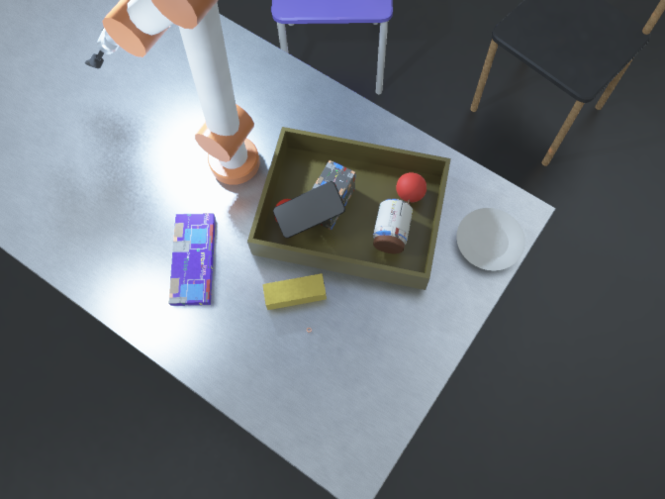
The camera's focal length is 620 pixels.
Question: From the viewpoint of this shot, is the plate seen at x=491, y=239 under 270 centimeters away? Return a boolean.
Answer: True

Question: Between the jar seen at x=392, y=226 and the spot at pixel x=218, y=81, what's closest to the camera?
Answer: The spot at pixel x=218, y=81.

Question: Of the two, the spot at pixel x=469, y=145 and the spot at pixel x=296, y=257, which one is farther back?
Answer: The spot at pixel x=469, y=145.

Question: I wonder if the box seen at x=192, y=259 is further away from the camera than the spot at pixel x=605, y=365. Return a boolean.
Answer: False

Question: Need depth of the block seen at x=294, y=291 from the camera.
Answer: 135 centimeters.

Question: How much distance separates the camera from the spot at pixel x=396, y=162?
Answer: 148 centimeters.

